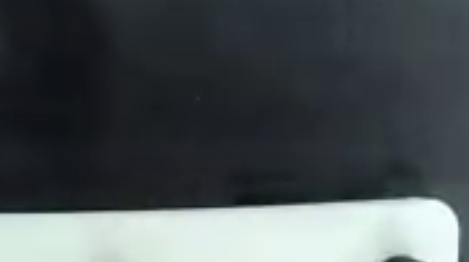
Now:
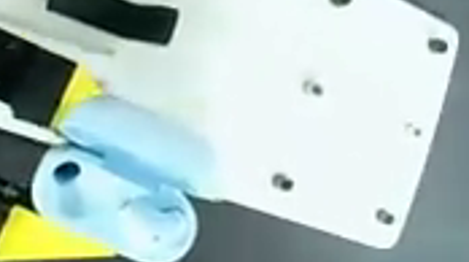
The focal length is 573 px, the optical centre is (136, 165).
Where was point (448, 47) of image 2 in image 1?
[434, 249]
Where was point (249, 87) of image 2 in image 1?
out of view
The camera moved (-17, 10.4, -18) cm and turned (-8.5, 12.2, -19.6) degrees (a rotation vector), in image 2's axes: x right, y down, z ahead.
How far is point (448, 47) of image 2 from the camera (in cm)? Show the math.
Match in image 1: (434, 249)
Lens distortion: too large to triangulate
Depth ≈ 34.3 cm
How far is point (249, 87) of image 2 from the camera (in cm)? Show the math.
Match in image 1: out of view, so can't triangulate
Depth ≈ 33.2 cm
